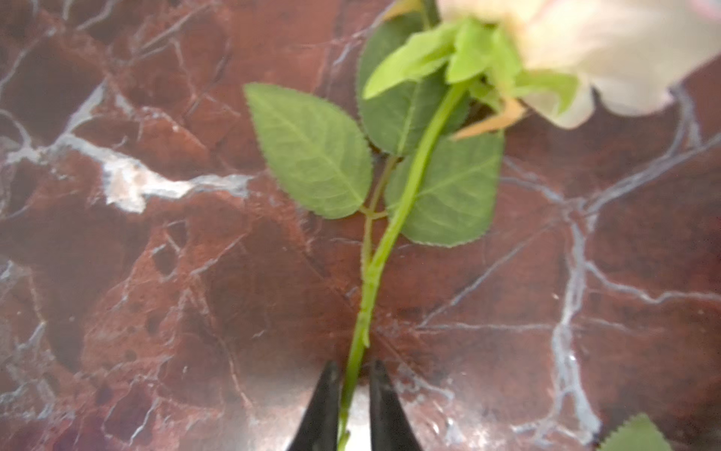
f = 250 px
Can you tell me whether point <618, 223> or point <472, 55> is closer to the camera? point <472, 55>
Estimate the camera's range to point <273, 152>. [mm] 83
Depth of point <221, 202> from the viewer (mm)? 105
